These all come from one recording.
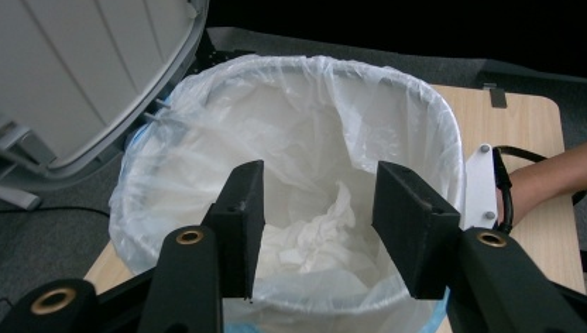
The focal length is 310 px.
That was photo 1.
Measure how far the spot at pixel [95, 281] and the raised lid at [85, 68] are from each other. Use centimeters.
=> 37.9
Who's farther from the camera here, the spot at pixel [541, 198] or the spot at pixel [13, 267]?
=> spot at pixel [13, 267]
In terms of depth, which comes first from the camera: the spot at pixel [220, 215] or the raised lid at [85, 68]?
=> spot at pixel [220, 215]
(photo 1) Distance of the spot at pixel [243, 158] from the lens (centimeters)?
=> 30.4
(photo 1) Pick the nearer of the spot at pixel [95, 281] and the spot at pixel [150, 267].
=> spot at pixel [150, 267]
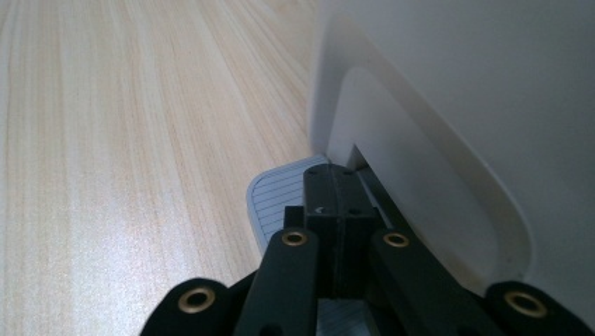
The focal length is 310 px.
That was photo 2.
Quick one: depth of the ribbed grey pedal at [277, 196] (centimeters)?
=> 9.8
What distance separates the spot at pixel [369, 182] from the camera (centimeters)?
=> 9.6
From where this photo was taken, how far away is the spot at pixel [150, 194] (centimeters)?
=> 12.2
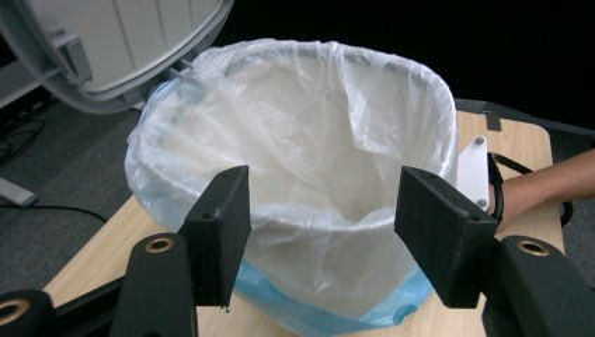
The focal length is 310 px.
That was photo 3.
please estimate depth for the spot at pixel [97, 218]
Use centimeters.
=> 130.8
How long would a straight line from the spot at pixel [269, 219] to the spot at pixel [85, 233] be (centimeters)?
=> 143.1
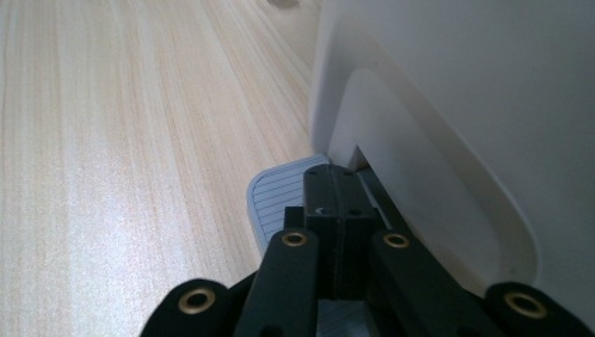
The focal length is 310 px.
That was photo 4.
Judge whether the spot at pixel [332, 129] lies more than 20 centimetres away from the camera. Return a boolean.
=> False
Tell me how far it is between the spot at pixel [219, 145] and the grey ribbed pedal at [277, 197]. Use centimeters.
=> 4.1
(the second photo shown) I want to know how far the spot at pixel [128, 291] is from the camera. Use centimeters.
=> 10.1
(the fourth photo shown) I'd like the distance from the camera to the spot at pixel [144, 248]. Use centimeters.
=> 10.8
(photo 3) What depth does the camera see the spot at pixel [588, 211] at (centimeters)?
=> 109.5
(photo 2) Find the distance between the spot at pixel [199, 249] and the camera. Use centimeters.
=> 11.1
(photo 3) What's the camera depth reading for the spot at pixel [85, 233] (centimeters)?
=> 126.4
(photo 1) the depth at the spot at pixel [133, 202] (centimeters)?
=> 19.2
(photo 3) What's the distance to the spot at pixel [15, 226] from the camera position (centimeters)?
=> 131.4
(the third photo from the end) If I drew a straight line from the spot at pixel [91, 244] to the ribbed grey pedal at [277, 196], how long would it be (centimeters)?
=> 7.0
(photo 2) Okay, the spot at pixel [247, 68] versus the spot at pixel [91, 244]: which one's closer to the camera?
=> spot at pixel [91, 244]
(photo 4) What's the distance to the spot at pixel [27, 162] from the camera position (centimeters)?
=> 12.2
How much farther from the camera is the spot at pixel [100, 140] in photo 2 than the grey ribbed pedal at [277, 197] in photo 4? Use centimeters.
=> 2.1
